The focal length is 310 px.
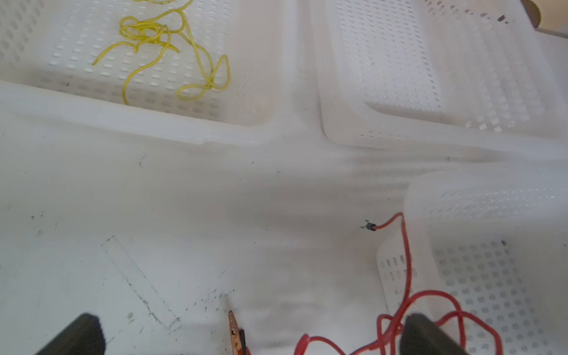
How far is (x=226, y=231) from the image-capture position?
0.944 feet

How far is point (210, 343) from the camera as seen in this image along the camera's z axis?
25.5 centimetres

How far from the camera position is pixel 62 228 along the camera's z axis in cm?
24.1

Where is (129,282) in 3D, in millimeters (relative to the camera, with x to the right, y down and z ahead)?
(-126, 80, 247)

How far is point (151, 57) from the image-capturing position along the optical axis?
313 mm

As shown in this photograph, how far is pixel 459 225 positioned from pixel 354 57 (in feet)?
0.74

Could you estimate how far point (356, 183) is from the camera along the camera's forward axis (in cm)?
35.5

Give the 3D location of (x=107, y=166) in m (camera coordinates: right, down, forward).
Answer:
(-0.161, -0.010, 0.268)

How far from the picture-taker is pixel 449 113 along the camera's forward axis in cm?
43.5

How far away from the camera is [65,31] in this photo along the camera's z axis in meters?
0.29

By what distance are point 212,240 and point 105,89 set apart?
0.17m

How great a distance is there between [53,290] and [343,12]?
45.0 centimetres

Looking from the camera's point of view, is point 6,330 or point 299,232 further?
point 299,232

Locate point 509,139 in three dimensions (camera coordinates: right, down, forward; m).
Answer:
(0.200, -0.033, 0.298)

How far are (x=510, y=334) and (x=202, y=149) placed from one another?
1.168 ft

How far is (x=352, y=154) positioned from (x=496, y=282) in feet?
0.64

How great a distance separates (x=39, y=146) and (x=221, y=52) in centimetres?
20.2

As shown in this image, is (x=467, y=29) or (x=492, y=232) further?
(x=467, y=29)

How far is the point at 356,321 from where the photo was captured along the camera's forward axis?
303mm

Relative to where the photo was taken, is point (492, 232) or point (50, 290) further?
point (492, 232)

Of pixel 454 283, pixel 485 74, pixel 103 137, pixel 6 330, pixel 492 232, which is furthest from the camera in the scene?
pixel 485 74

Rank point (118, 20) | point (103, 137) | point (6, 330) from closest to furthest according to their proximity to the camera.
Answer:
1. point (6, 330)
2. point (103, 137)
3. point (118, 20)

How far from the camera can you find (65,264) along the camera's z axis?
23.5 centimetres
